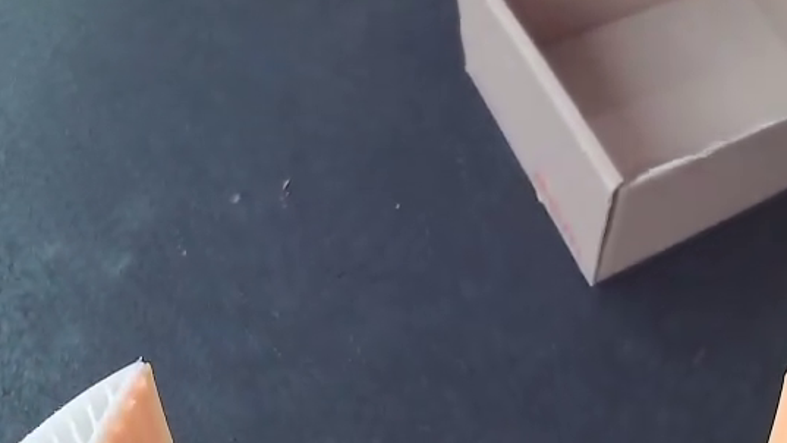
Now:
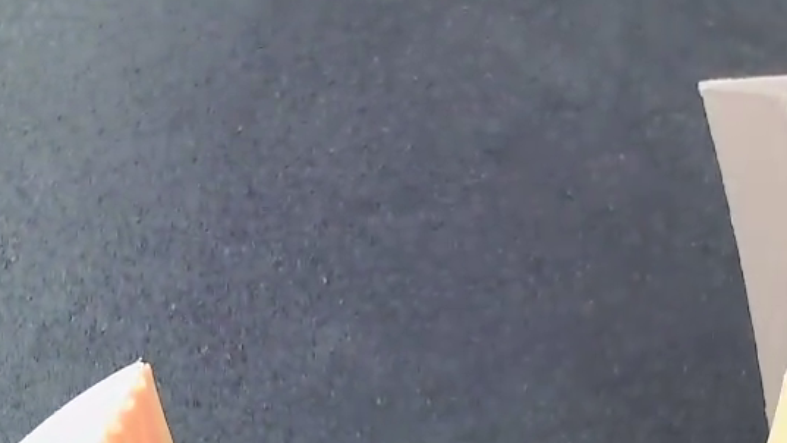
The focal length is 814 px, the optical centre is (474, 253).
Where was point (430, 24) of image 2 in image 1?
out of view
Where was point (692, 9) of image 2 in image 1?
out of view
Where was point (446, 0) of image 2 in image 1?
out of view
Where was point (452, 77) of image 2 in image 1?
out of view
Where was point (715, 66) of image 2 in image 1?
out of view
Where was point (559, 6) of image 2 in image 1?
out of view
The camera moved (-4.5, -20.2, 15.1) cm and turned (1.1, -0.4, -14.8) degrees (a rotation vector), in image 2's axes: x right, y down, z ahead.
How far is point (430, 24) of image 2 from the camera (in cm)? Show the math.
Match in image 1: out of view, so can't triangulate
Estimated depth ~ 33.7 cm
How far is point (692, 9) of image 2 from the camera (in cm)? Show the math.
Match in image 1: out of view, so can't triangulate
Estimated depth ~ 35.2 cm
